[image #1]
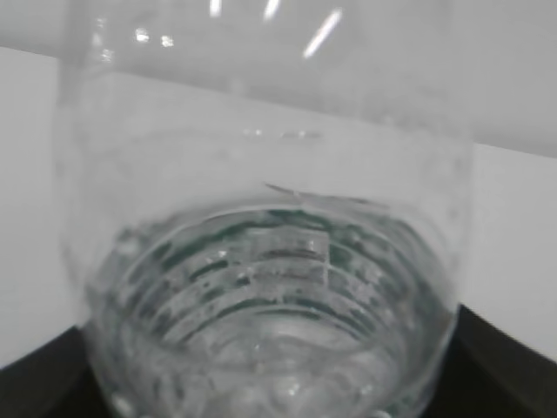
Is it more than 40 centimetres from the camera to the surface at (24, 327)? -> no
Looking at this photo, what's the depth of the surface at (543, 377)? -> Estimated at 6.8 centimetres.
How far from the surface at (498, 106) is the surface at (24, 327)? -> It comes to 32.0 centimetres.
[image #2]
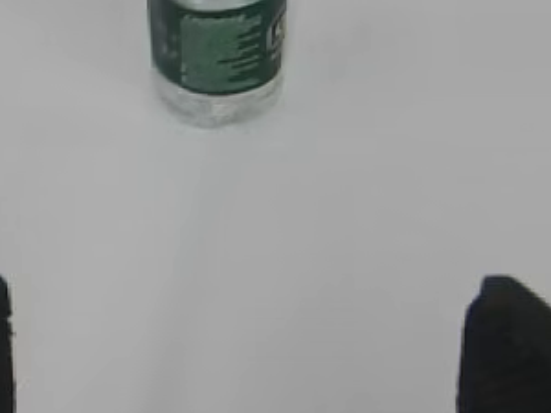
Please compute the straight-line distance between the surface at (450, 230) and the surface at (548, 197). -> My estimate is 4.8 centimetres.
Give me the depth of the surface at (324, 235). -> It's roughly 38.4 centimetres from the lens.
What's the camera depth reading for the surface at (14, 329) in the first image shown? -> About 17.6 centimetres from the camera.
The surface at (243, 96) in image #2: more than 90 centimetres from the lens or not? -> no
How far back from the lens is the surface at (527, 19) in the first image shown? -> The surface at (527, 19) in the first image shown sits about 27.8 centimetres away.
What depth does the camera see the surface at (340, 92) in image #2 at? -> It's about 42.6 centimetres away.
